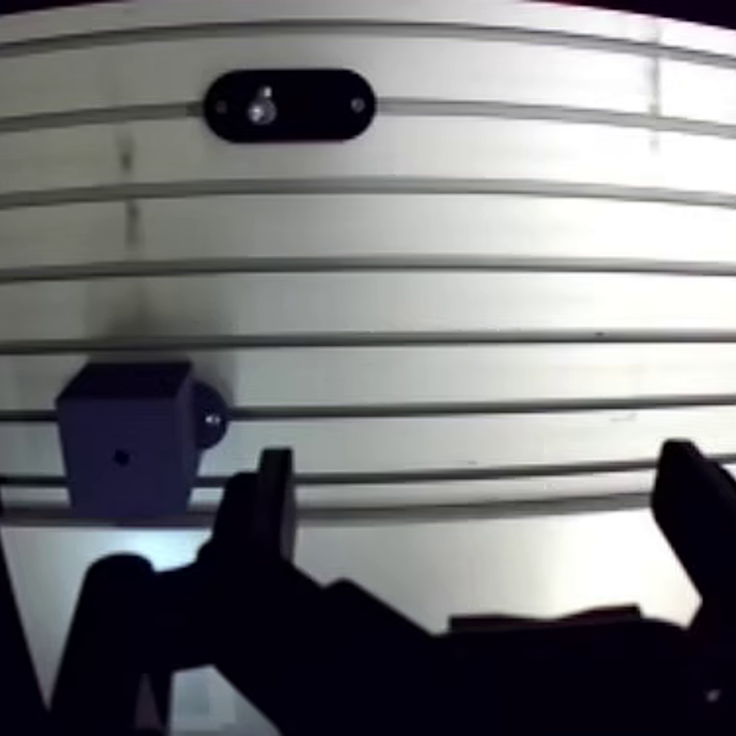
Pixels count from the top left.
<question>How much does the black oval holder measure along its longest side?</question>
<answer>approx. 10.5 centimeters</answer>
